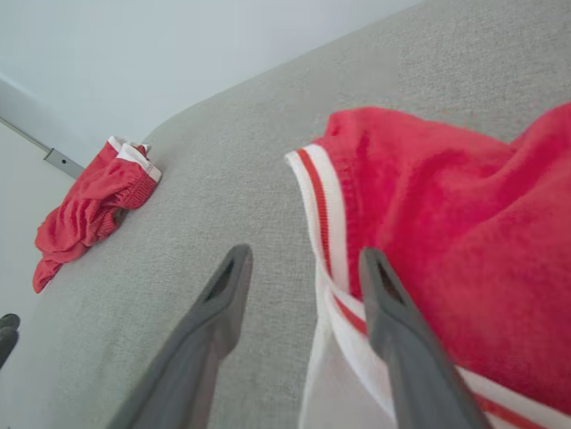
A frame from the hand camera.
<question>Which lies at the greater depth: the point at (287,400) or the point at (114,200)?</question>
<answer>point at (114,200)</answer>
<question>what depth is the point at (229,105) at
Report lengths in cm. Leave out the unit.</question>
<answer>37.9</answer>
<question>What distance separates the point at (50,118) from the point at (114,200), in cm? Leave out the unit.</question>
<answer>88.0</answer>
<question>Does the point at (257,361) lie farther from the camera than the point at (50,118)? (Y/N)</question>
<answer>N</answer>
<question>Depth of the point at (265,278) from the viewer, in cm? Leave out the unit.</question>
<answer>19.7</answer>
<question>Find the distance between the point at (248,350) and the camera. Report lengths in cm. Leave out the unit.</question>
<answer>18.2</answer>
